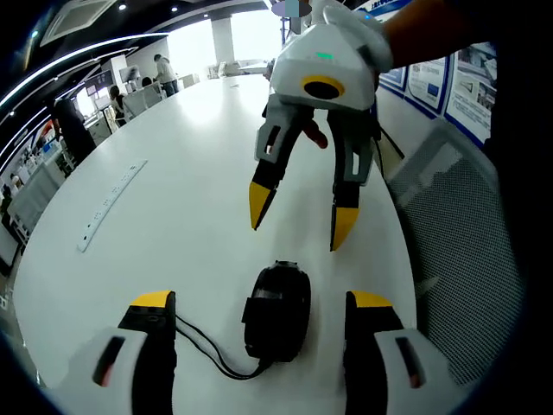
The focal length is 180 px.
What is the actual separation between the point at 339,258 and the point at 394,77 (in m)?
2.956

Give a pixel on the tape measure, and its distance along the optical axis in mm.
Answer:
(278, 309), 107 mm

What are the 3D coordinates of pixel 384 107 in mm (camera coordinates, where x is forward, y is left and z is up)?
(2181, -1861, 1668)

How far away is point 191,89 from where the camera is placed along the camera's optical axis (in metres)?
1.146

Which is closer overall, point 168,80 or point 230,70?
point 168,80

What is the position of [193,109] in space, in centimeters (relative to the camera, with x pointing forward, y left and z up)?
(68.2, 34.4, 45.6)

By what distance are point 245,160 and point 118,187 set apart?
0.325 m

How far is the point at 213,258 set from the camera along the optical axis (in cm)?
22.1

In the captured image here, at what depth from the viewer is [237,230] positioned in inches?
9.84

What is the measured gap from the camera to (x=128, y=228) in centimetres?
25.2

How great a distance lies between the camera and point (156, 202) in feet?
0.957

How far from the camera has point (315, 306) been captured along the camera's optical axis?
179mm

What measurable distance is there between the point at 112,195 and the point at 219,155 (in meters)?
0.285

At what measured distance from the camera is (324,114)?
55.5 centimetres

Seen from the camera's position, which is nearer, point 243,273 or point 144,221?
point 243,273

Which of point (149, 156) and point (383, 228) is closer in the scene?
point (383, 228)

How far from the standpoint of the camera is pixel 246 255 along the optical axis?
22.4 cm

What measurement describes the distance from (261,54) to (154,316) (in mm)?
5633
